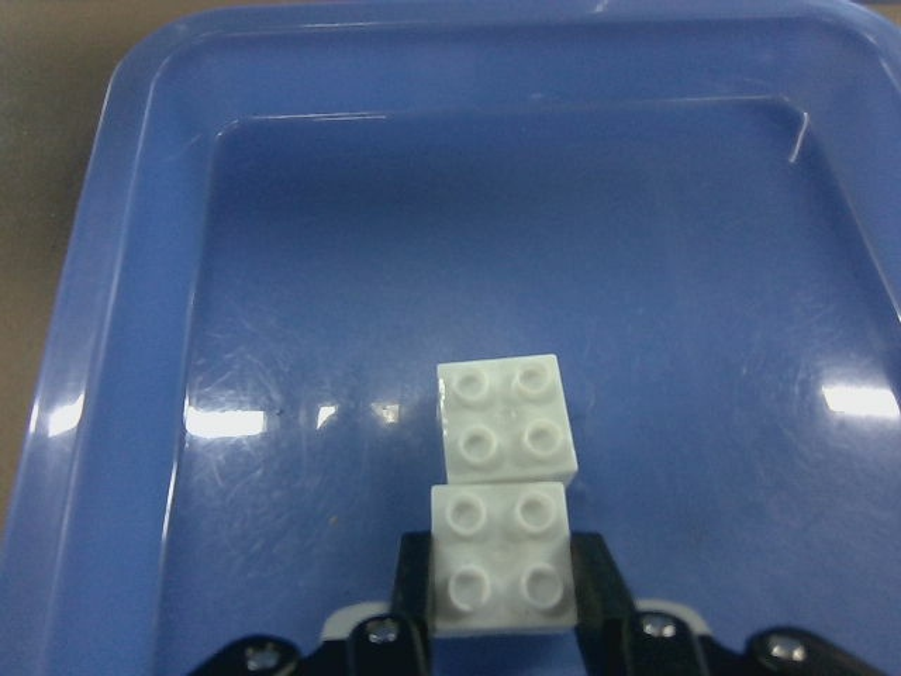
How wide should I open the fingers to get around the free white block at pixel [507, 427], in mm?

~32 millimetres

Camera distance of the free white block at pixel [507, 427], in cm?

~16.1 centimetres

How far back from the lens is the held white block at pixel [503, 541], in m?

~0.146 metres

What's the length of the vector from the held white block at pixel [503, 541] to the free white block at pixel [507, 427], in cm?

~2.8 centimetres

